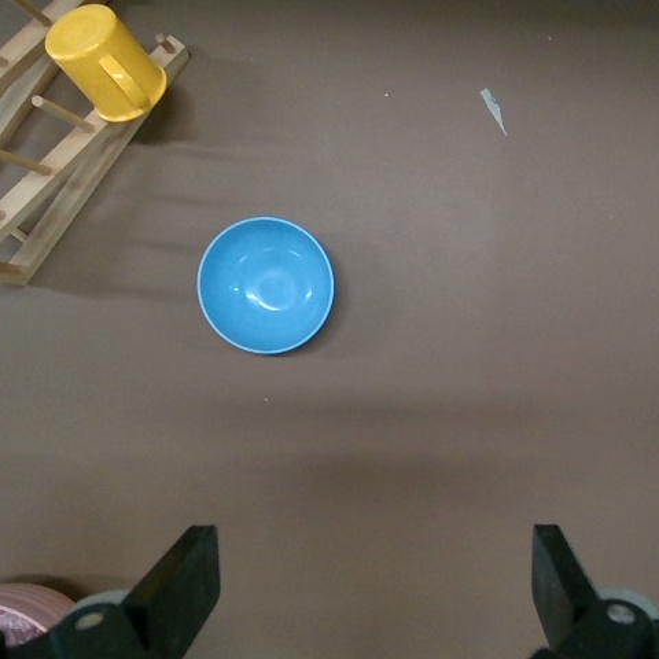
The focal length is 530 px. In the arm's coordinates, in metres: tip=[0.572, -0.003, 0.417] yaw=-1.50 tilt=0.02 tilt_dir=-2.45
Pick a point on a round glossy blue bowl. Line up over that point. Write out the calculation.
Round glossy blue bowl: at (264, 282)
Going straight down, the gripper lands at: (396, 350)
Gap right in the image ≈ -0.138 m
Gap up in the image ≈ 0.078 m
Image right, in the arm's axes = (cos(yaw), sin(yaw)) = (cos(-1.50), sin(-1.50)) = (0.071, -0.997)
Image up, in the arm's axes = (-sin(yaw), cos(yaw)) = (0.997, 0.071)
Move = gap right × image right + gap up × image up = -0.138 × (0.071, -0.997) + 0.078 × (0.997, 0.071) = (0.068, 0.143) m
New position = tip + move = (0.572, -0.003) + (0.068, 0.143) = (0.640, 0.140) m
Length of the move = √(0.068² + 0.143²) = 0.158 m
Lined up before the move (within 0.02 m)? 0.158 ≥ 0.02, so no
